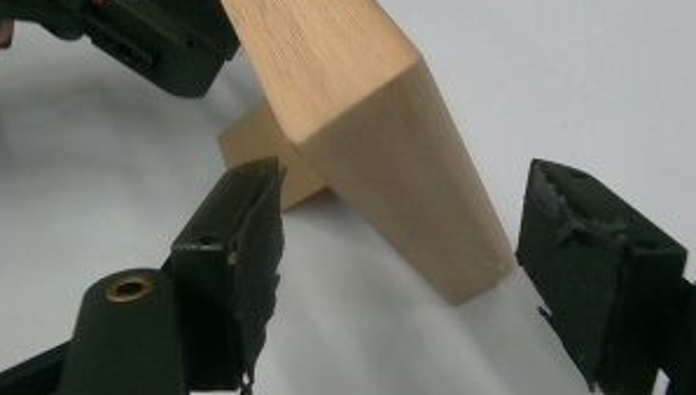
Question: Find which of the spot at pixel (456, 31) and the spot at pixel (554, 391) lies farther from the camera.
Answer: The spot at pixel (456, 31)

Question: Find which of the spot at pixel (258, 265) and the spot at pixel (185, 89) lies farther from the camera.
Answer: The spot at pixel (185, 89)

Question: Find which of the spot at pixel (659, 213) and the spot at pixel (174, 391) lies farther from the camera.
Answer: The spot at pixel (659, 213)

